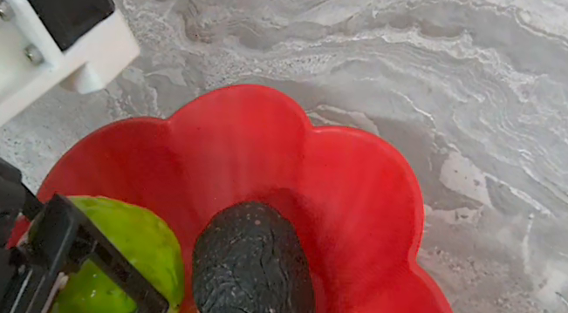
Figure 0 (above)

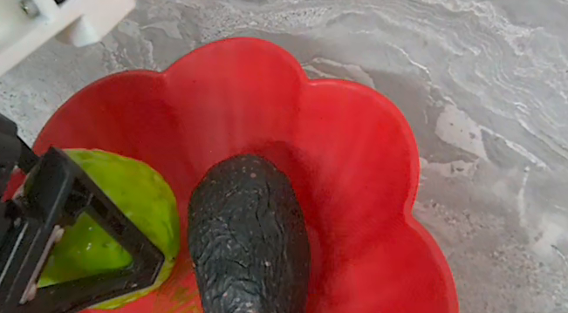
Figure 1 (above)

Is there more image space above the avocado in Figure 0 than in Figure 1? yes
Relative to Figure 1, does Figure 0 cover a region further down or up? up
